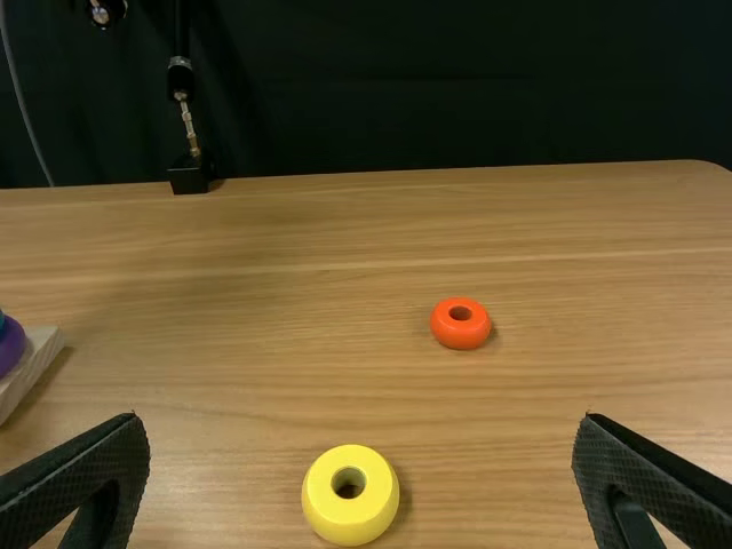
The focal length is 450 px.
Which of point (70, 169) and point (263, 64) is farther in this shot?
point (70, 169)

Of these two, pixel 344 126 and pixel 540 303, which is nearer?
pixel 540 303

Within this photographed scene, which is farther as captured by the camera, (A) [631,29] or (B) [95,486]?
(A) [631,29]

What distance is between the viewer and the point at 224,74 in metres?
0.655

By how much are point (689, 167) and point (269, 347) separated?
0.591 metres

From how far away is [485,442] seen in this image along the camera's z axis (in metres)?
0.260

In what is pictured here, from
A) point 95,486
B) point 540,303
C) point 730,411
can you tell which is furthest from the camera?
point 540,303

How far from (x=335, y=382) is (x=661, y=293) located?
0.281 m

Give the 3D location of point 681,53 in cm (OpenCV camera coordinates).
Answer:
(45.4, -31.5, 61.8)

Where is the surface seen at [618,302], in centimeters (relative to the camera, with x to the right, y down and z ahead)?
(21.1, 2.1, 35.8)

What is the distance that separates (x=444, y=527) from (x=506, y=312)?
0.594 ft

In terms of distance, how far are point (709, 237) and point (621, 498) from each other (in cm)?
47.1

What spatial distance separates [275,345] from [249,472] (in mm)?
104

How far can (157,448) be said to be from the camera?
0.266 m

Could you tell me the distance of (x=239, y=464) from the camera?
0.255 metres

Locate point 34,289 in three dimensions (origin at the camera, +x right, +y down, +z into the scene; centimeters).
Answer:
(-30.4, 1.3, 41.2)

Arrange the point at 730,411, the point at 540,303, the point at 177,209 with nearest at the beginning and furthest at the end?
1. the point at 730,411
2. the point at 540,303
3. the point at 177,209

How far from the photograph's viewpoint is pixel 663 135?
678mm

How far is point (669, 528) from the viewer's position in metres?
0.066

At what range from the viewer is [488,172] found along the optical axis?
0.592 m

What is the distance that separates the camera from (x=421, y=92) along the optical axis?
65.9cm

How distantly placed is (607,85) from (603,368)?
524 mm

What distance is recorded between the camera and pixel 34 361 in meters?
0.308
